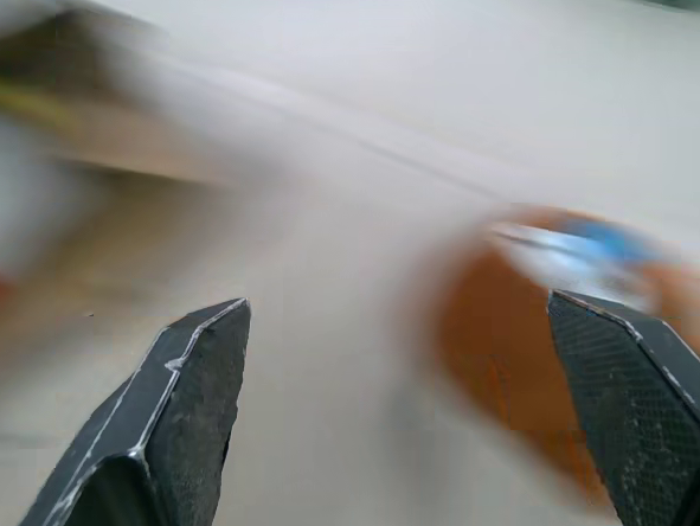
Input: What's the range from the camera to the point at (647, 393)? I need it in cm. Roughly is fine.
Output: 7 cm
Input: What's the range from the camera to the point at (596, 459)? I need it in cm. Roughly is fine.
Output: 8 cm
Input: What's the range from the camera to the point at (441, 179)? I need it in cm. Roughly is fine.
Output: 22 cm
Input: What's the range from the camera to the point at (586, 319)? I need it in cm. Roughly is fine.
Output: 9 cm
